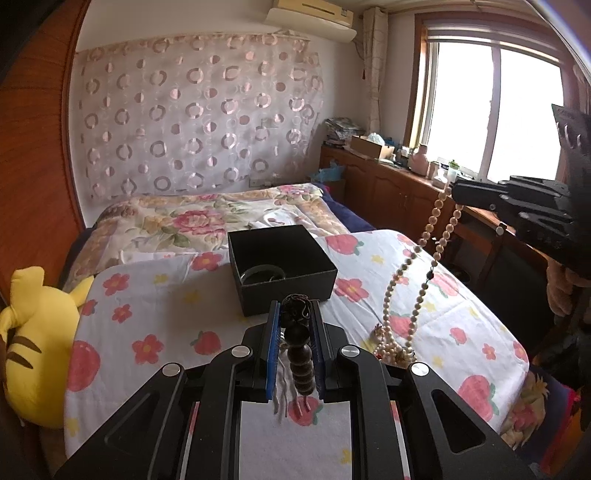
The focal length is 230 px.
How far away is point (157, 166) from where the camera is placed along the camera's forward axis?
161.9cm

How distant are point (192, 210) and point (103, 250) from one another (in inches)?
21.47

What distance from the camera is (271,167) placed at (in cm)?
209.2

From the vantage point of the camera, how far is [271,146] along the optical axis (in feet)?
6.474

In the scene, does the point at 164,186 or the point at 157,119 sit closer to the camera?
the point at 157,119

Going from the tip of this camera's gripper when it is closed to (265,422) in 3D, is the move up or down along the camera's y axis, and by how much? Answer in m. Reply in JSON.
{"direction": "down", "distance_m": 0.131}

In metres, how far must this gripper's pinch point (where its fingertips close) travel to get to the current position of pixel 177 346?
0.190

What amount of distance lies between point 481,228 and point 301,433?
1439 millimetres

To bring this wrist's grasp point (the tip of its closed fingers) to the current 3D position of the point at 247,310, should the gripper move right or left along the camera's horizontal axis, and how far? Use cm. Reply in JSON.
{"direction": "left", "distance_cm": 6.0}

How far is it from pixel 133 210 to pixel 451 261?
6.736 feet

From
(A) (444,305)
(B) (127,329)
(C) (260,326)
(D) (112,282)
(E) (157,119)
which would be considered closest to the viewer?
(C) (260,326)

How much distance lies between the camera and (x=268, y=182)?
2170mm

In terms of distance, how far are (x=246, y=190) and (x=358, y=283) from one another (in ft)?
6.444

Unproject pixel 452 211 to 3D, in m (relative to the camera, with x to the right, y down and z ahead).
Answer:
(0.957, -0.244, 1.124)

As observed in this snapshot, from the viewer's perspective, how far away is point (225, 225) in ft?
3.376

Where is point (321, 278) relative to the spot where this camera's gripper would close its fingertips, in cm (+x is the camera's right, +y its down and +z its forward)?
(3.4, 0.1, 16.0)

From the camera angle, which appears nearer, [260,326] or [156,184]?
[260,326]

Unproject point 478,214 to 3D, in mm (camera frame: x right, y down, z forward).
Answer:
(1030, -207, 956)

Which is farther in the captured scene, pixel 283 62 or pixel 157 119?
pixel 283 62

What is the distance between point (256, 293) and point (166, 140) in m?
1.919

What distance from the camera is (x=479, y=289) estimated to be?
672 mm

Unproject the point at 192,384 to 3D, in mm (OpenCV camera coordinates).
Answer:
(-36, 48, 65)

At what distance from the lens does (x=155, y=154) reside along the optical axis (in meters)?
1.550

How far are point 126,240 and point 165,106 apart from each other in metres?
1.331

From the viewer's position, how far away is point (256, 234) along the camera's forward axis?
1.185ft

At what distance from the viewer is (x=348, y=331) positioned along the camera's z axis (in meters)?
0.279

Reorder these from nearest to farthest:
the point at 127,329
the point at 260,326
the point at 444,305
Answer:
the point at 260,326, the point at 127,329, the point at 444,305
